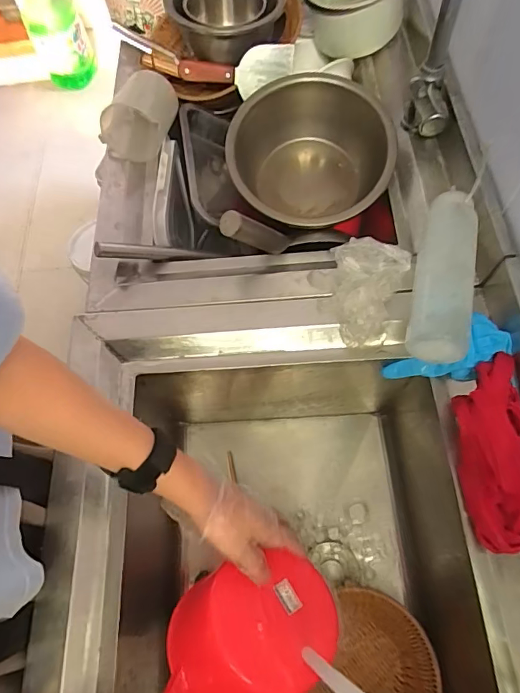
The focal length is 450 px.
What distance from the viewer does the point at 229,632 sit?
432 mm

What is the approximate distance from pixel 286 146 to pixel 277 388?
433mm

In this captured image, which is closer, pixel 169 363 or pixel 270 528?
pixel 270 528

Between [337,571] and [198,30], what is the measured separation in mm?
864

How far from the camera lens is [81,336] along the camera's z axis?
0.582 m

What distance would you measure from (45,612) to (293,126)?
0.763 m

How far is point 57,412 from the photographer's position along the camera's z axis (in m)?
0.329

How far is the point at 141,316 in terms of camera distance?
1.943 ft

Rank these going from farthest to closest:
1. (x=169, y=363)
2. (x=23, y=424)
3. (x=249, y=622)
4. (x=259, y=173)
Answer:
(x=259, y=173), (x=169, y=363), (x=249, y=622), (x=23, y=424)

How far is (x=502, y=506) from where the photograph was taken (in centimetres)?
44.9

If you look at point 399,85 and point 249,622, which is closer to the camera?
point 249,622

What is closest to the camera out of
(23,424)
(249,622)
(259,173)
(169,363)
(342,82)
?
(23,424)

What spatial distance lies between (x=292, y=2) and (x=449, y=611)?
1041 millimetres

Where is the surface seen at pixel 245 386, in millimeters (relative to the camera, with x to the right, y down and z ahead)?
(-20, 56, 632)

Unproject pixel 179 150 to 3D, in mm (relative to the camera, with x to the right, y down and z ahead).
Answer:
(-143, -347, 790)

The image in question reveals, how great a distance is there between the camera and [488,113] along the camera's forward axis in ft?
1.864

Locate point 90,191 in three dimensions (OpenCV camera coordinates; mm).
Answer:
(-713, -652, 1874)

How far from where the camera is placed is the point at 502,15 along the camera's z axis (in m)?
0.541

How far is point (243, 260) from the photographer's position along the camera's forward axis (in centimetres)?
64.8

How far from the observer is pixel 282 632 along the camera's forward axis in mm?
433

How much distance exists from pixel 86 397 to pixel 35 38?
7.036 feet

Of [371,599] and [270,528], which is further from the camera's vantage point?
[371,599]

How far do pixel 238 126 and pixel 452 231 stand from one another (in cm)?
39.0
